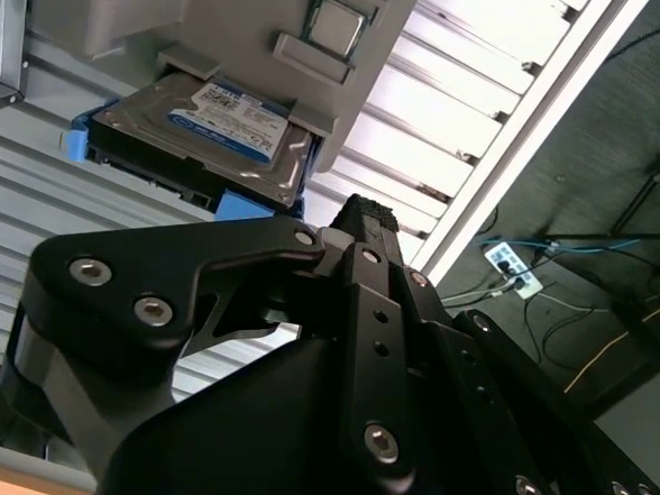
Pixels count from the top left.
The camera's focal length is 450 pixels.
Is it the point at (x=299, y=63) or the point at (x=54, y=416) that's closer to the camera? The closer one is the point at (x=54, y=416).
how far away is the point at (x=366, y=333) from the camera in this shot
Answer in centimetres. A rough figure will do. It's about 9cm away.
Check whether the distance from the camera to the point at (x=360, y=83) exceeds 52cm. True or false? false
